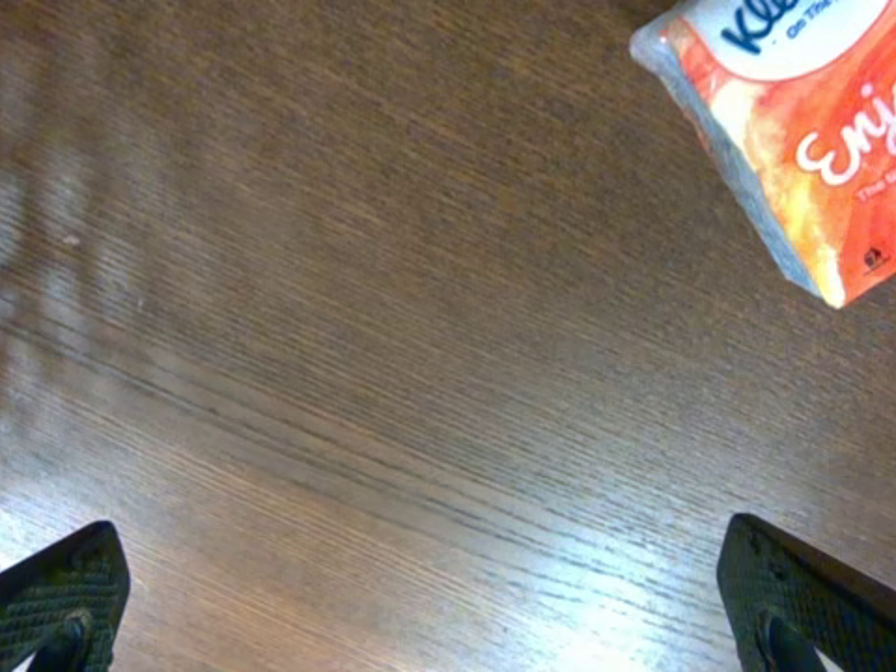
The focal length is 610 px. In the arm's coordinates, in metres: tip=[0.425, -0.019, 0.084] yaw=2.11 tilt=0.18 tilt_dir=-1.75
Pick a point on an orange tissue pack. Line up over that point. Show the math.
Orange tissue pack: at (848, 129)
Going straight down, the gripper lands at: (467, 350)
Error right in the image ≈ 0.076 m
Error up in the image ≈ 0.063 m
Image right, in the arm's axes = (cos(yaw), sin(yaw)) = (cos(2.11), sin(2.11)) = (-0.513, 0.858)
Image up, in the arm's axes = (-sin(yaw), cos(yaw)) = (-0.858, -0.513)
Move = error right × image right + error up × image up = 0.076 × (-0.513, 0.858) + 0.063 × (-0.858, -0.513) = (-0.093, 0.033) m
Target = tip + move = (0.425, -0.019) + (-0.093, 0.033) = (0.332, 0.014) m
Length of the move = √((-0.093)² + 0.033²) = 0.099 m
Lined up to begin with (within 0.02 m)? 0.099 ≥ 0.02, so no
